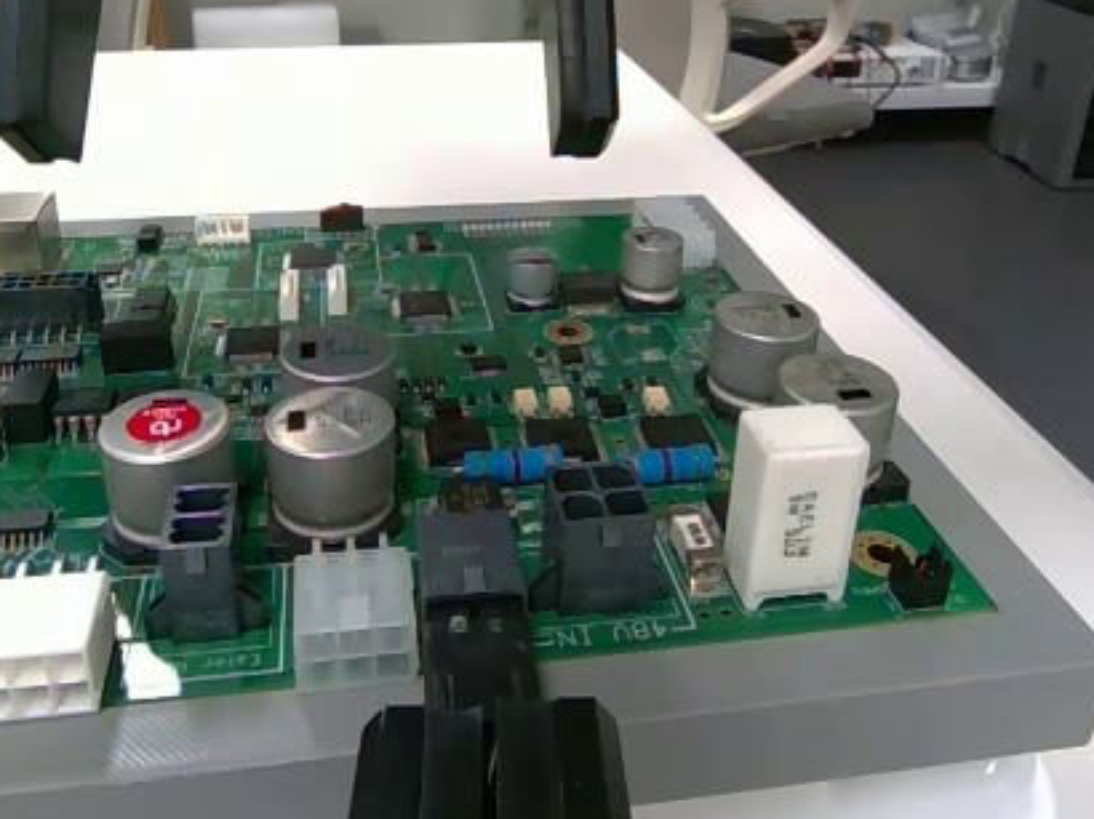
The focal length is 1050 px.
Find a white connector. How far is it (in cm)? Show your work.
Position in the image: (348, 630)
Edges: (356, 550), (356, 686)
Size in pixels = 686 − 550 = 136 px
True size ≈ 1.6 cm
Distance from the camera = focal length × true size / size in pixels = 1050 × 1.6 / 136 = 12.4 cm
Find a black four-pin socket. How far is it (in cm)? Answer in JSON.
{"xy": [604, 537], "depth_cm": 12.8}
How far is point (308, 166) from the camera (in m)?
0.74
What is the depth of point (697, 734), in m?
0.12
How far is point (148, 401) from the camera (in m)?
0.15
